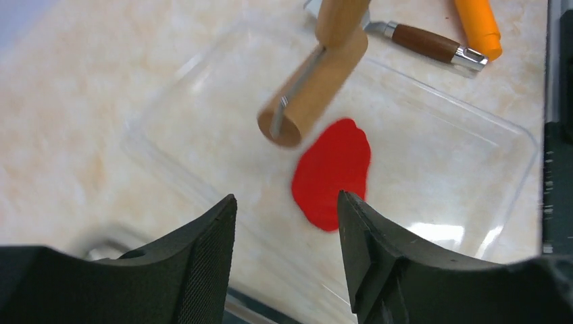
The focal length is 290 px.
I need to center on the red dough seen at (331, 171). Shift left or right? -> My answer: right.
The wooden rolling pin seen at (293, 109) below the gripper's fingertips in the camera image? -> No.
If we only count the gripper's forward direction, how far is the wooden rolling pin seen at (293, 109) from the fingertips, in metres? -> 0.040 metres.
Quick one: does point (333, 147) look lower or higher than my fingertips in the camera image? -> In the camera image, point (333, 147) appears higher than the fingertips.
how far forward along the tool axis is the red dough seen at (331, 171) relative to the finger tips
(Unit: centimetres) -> 10.8 centimetres ahead.
